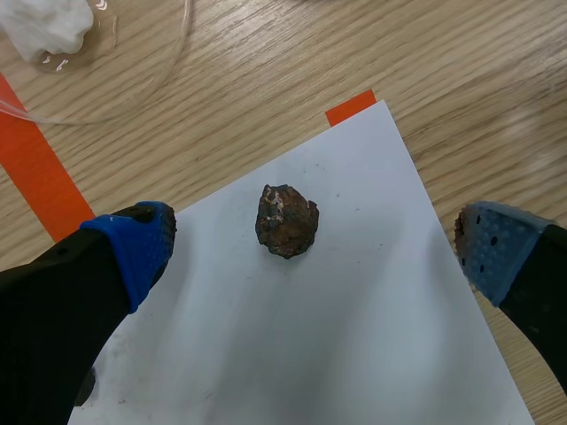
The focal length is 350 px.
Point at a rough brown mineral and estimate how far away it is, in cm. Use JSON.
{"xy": [287, 222], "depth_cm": 11.6}
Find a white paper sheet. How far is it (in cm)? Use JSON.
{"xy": [353, 336], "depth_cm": 14.6}
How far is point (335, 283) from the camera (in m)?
0.141
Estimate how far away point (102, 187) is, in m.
0.132
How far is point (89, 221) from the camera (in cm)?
8.4
